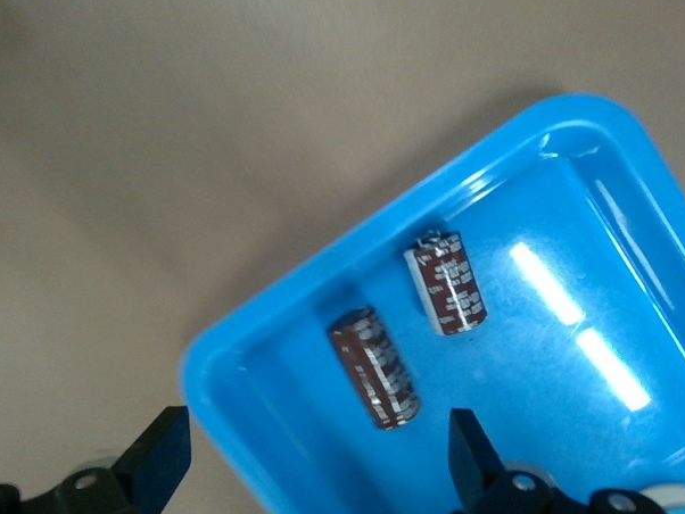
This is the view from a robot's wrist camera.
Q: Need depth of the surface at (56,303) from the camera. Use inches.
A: 10.7 inches
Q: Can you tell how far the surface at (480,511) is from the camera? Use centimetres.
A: 8.7 centimetres
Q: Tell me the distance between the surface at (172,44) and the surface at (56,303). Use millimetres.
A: 170 millimetres
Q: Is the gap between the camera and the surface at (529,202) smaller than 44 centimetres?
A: Yep
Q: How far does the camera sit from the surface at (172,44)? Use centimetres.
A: 23.6 centimetres
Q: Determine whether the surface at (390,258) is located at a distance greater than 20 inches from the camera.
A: Nope
